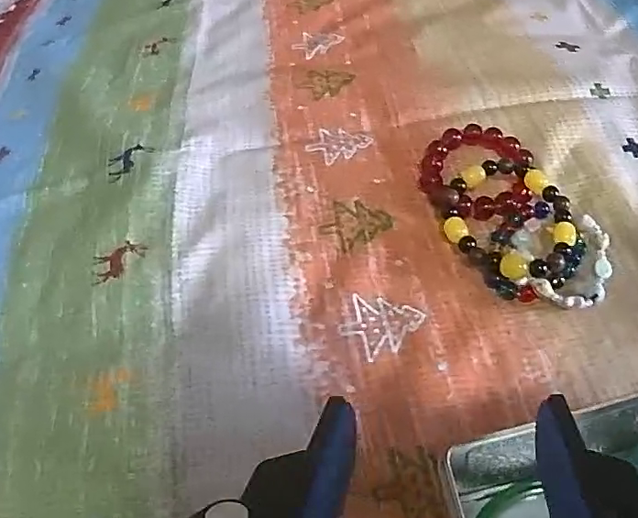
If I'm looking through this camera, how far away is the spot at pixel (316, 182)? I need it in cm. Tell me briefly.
Approximately 33.6 cm.
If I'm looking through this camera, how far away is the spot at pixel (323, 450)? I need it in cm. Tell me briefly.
Approximately 10.2 cm.
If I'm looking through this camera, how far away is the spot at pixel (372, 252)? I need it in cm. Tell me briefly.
Approximately 29.9 cm.
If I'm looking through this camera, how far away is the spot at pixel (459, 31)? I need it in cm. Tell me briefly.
Approximately 42.1 cm.
